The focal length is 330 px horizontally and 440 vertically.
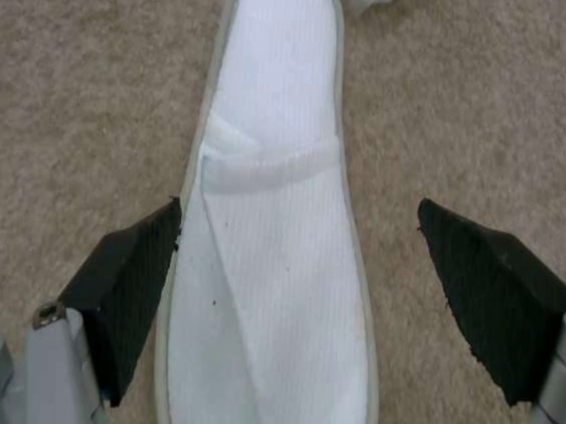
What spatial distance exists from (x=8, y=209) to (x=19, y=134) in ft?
0.121

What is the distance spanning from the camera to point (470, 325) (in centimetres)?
10.0

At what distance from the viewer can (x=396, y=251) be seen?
8.08 inches

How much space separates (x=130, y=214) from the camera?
0.593 feet

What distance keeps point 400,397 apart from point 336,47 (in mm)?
171

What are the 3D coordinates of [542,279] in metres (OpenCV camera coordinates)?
(0.068, 0.013, 0.084)

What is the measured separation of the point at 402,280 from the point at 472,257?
10.3cm

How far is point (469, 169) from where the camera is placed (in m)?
0.237

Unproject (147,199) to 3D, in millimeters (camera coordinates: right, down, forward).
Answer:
(-80, -6, 185)

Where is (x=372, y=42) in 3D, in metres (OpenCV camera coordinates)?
(0.071, -0.102, 0.258)

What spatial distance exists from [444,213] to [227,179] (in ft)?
0.346

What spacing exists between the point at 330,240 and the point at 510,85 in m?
0.216

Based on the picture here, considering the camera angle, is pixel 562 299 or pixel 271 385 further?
pixel 271 385

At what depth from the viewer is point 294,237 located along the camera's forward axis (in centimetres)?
16.5

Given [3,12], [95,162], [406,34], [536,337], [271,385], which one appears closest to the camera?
[536,337]

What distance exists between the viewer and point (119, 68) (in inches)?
8.25

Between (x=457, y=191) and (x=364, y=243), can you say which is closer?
(x=364, y=243)

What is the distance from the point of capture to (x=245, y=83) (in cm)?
19.3

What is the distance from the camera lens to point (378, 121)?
235 mm

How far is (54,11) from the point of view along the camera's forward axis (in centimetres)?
21.6

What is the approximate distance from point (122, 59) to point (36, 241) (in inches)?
4.09

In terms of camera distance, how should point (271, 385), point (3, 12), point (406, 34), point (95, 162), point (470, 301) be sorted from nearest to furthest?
point (470, 301) < point (271, 385) < point (95, 162) < point (3, 12) < point (406, 34)

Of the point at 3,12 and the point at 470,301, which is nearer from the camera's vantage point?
the point at 470,301
